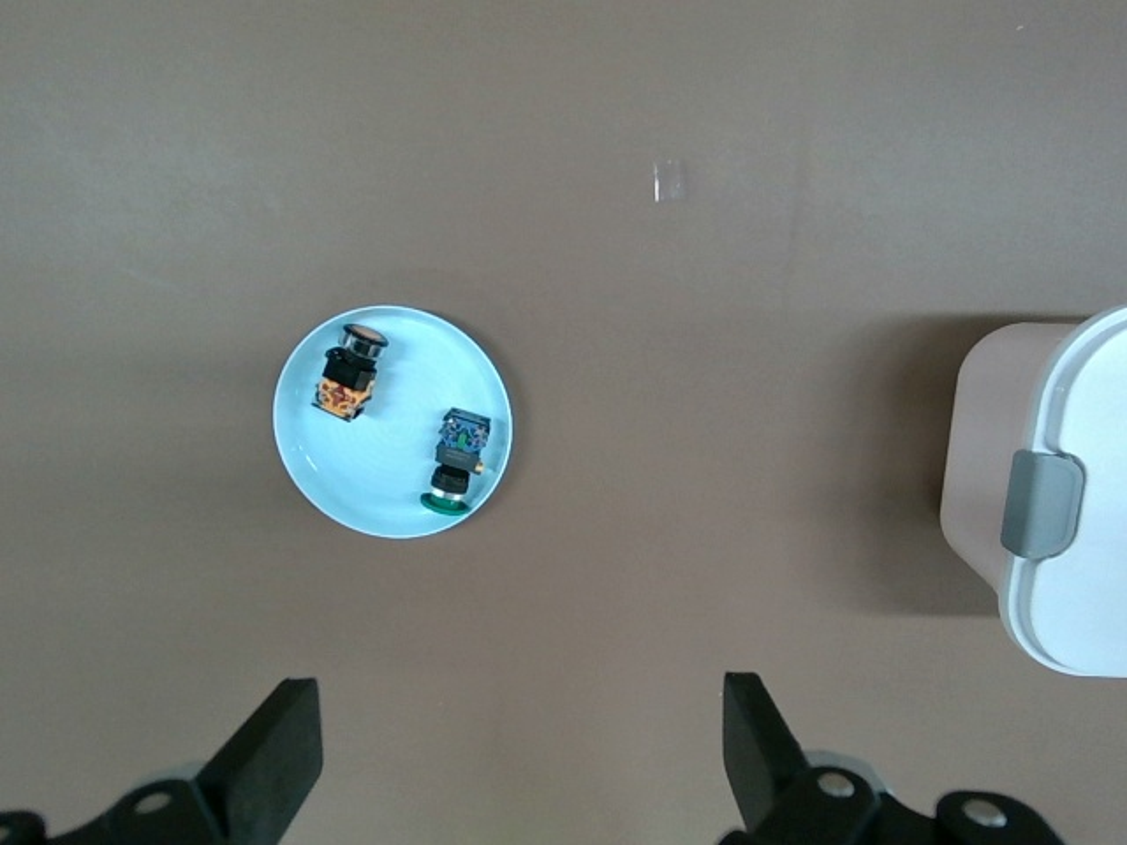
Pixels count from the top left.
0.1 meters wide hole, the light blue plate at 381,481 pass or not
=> No.
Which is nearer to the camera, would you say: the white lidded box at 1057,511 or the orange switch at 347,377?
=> white lidded box
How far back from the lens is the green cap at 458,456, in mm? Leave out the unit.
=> 518
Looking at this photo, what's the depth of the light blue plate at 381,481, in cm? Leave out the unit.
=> 55.5
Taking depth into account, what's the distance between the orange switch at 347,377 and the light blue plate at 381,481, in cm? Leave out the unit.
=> 9.5
